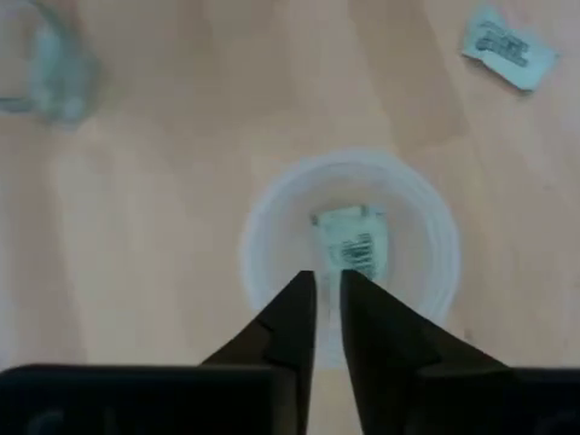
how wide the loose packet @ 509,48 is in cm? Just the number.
2.9

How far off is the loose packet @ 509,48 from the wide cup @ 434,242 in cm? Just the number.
14.0

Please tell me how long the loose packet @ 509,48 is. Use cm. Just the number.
5.7

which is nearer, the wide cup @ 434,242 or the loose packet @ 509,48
wide cup

